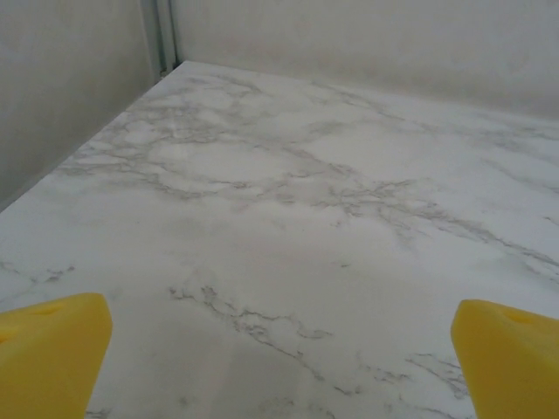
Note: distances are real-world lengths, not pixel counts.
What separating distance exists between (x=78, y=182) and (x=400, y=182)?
0.866 ft

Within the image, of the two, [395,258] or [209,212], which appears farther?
[209,212]

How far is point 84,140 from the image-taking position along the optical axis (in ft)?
1.213

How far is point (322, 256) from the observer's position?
0.755ft

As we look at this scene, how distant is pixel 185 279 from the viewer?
21.0cm

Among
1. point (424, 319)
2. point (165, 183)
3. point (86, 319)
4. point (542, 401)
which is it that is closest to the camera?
point (542, 401)

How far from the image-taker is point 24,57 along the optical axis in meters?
0.287

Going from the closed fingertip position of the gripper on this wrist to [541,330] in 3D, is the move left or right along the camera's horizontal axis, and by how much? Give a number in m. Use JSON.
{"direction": "right", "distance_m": 0.055}

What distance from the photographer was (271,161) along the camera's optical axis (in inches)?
11.92

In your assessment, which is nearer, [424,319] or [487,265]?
[424,319]

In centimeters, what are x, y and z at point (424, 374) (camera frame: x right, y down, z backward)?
(7.6, 8.7, -17.7)

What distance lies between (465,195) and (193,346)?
9.62 inches

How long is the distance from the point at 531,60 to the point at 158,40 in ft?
1.512

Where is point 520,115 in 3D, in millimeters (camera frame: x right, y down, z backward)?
(293, -112, -410)

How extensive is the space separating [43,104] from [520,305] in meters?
0.412

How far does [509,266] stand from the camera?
0.766ft

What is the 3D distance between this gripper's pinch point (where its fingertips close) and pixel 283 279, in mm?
120

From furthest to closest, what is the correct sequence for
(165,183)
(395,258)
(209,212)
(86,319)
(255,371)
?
(165,183) → (209,212) → (395,258) → (255,371) → (86,319)

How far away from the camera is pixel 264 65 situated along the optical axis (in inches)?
18.67

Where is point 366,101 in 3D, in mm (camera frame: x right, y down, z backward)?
(104, -125, -401)

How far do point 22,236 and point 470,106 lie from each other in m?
0.485

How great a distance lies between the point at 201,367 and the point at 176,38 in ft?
1.494

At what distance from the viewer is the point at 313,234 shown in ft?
0.801

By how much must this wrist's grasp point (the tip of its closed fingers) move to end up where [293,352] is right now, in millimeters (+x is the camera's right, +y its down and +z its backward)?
(7, 47, -87)

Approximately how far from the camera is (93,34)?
357 mm

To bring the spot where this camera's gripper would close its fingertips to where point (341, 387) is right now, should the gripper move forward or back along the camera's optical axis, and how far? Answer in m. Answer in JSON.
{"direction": "forward", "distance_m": 0.075}

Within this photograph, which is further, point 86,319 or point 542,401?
point 86,319
